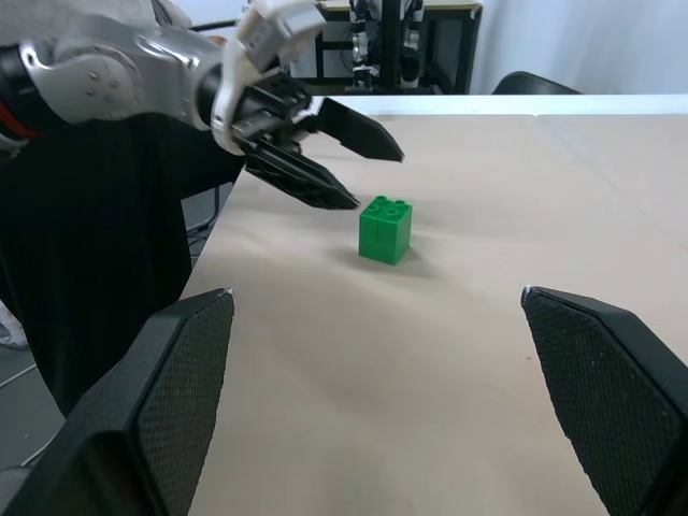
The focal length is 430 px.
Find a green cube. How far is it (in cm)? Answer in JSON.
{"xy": [385, 229], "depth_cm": 29.3}
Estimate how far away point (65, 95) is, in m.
0.270
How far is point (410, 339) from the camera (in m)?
0.249
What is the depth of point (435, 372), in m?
0.227
